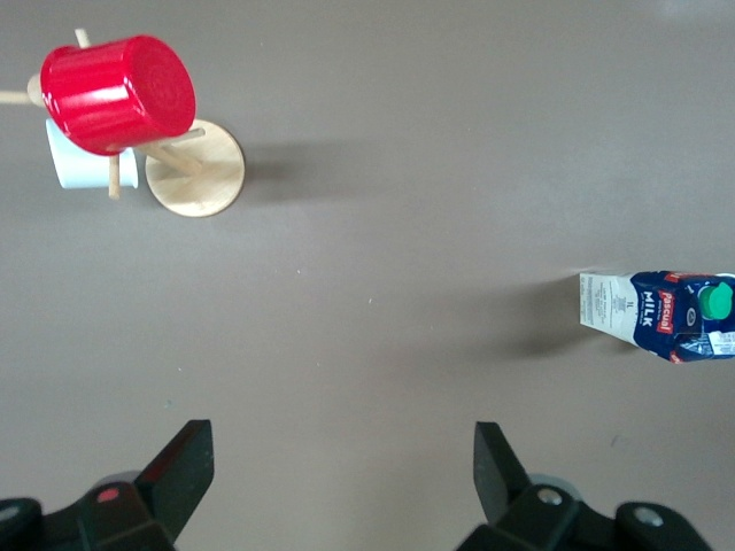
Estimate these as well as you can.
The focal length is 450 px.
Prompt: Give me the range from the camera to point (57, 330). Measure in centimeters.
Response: 59.0 centimeters

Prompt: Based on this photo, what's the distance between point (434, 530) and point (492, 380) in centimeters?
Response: 23.2 centimeters

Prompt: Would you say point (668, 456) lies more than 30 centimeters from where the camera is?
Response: yes

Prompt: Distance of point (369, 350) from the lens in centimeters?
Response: 60.8 centimeters

